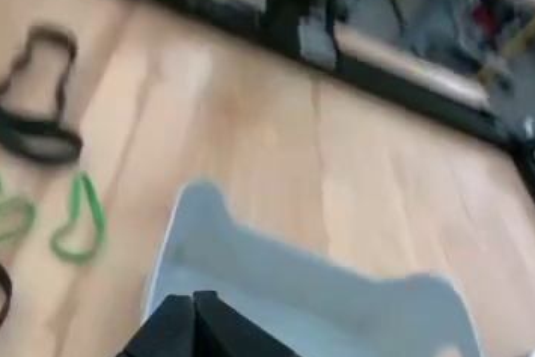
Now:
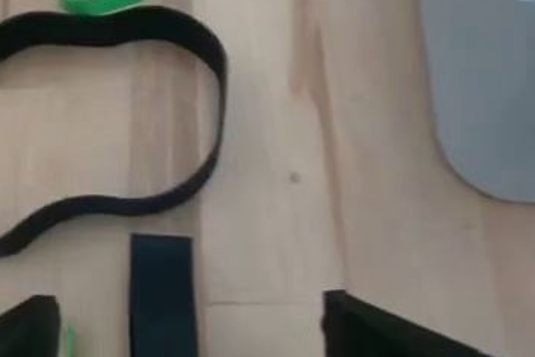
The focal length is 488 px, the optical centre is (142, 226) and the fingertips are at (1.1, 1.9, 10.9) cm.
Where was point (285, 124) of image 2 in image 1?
[33, 345]
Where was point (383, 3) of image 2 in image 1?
[119, 302]
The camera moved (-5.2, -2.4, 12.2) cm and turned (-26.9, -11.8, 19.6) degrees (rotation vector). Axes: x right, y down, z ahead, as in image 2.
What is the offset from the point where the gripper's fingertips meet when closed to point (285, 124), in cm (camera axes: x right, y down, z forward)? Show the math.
In image 1: (33, 345)
Lens distortion: small
Without the rotation = (33, 345) rotated by (26.9, 11.8, -19.6) degrees = (141, 127)
Shift in x = 141 - 285 = -144 px
Pixels from centre = 141 - 142 = -1 px
Depth = (focal length * move right - pixels from centre * move ahead) / shift = (488 * (-5.2) - (-1) * 12.2) / (-144) = (-2537.6 - (-12.2)) / (-144) = -2525.4 / (-144) = 17.5 cm
Right of the camera = (x - centre x) * depth / focal length = (285 - 142) * 17.5 / 488 = 5.1 cm
Down from the camera = (y - centre y) * depth / focal length = (124 - 226) * 17.5 / 488 = -3.7 cm
Offset = (right, down, depth) - fingertips = (5.1, -3.7, 17.5) - (1.1, 1.9, 10.9) = (4.0, -5.6, 6.6) cm
Between the fingers? no
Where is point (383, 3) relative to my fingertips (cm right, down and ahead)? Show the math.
In image 1: (119, 302)
Lens distortion: small
Without the rotation = (119, 302) rotated by (26.9, 11.8, -19.6) degrees = (208, 56)
Shift in x = 208 - 383 = -175 px
Pixels from centre = 208 - 142 = 66 px
Depth = (focal length * move right - pixels from centre * move ahead) / shift = (488 * (-5.2) - 66 * 12.2) / (-175) = (-2537.6 - 805.2) / (-175) = -3342.8 / (-175) = 19.1 cm
Right of the camera = (x - centre x) * depth / focal length = (383 - 142) * 19.1 / 488 = 9.4 cm
Down from the camera = (y - centre y) * depth / focal length = (3 - 226) * 19.1 / 488 = -8.7 cm
Offset = (right, down, depth) - fingertips = (9.4, -8.7, 19.1) - (1.1, 1.9, 10.9) = (8.3, -10.6, 8.2) cm
Between the fingers? no
